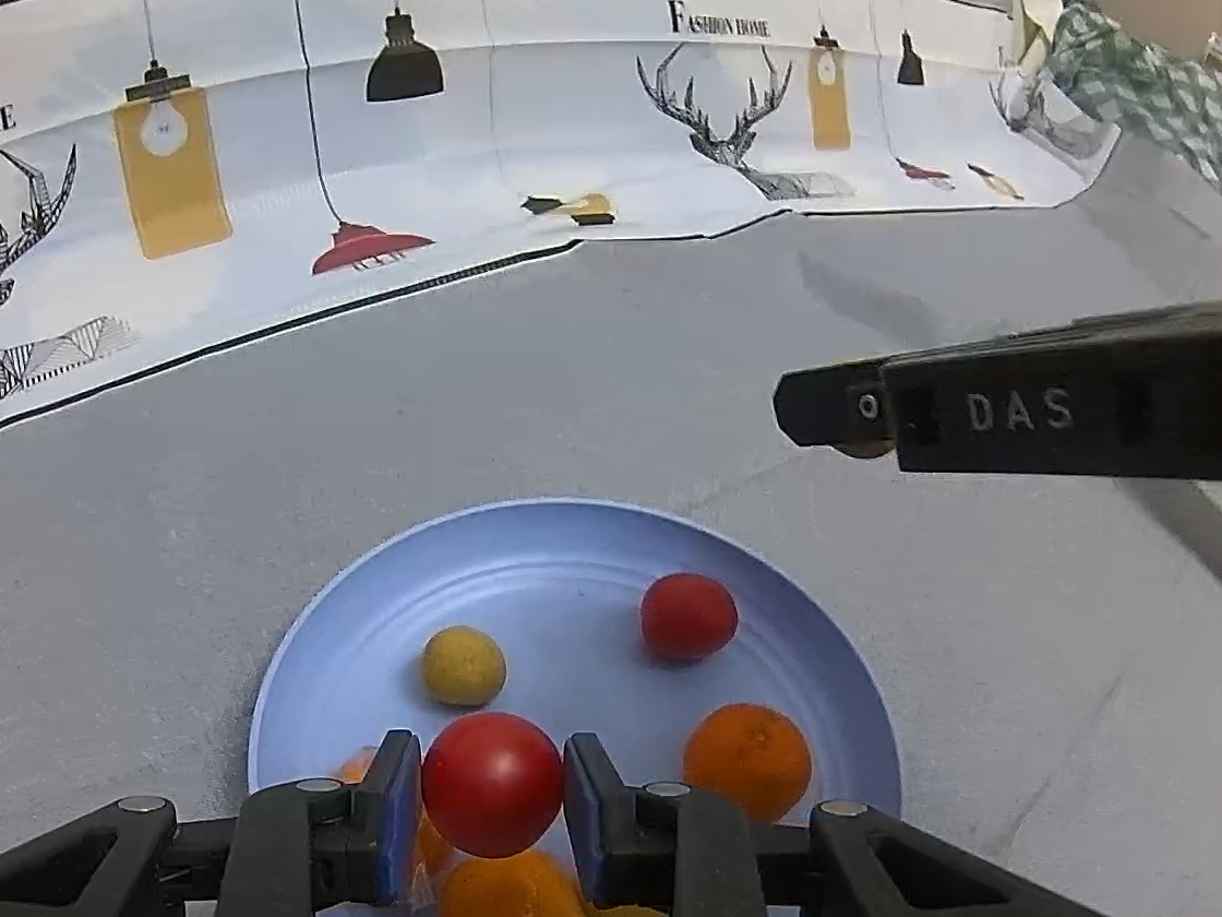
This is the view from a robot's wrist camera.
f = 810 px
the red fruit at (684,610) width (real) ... 3.4 cm
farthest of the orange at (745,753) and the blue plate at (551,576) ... The blue plate
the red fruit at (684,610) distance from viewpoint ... 27.0 cm
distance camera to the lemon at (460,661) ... 25.5 cm
